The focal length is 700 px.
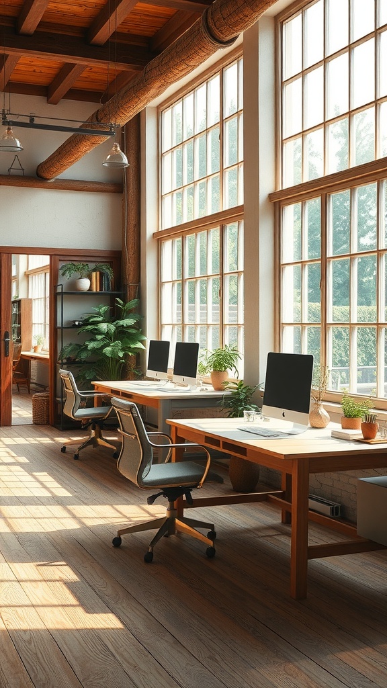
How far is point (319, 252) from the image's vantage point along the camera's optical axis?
5.45m

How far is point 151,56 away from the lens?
7.54 meters

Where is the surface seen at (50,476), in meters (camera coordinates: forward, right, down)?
(6.34, -1.30, 1.21)

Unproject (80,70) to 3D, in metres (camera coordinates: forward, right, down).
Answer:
(7.99, -1.30, -3.13)

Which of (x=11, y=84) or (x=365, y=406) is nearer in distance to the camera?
(x=365, y=406)

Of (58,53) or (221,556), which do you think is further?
(58,53)

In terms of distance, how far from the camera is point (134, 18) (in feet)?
23.4

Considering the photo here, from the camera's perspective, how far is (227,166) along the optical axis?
7090 mm

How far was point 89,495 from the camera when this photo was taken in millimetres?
5648

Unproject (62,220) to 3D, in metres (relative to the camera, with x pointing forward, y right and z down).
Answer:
(9.34, -1.75, -1.65)

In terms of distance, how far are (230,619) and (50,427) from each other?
6.40m

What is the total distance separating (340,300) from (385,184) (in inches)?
36.0

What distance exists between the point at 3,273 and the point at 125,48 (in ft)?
10.8

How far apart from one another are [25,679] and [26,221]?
7.25 meters

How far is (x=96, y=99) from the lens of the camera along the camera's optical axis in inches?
375

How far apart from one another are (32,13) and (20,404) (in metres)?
6.15

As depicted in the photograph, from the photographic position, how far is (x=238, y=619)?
3.26 metres

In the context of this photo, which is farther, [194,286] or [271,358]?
[194,286]

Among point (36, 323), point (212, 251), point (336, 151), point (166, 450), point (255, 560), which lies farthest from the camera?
point (36, 323)

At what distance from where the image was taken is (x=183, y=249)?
8.21 m

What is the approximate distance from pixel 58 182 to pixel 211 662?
7458 mm

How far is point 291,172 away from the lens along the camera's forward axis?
19.3 ft

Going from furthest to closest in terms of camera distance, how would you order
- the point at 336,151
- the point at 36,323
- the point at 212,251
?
the point at 36,323 > the point at 212,251 > the point at 336,151
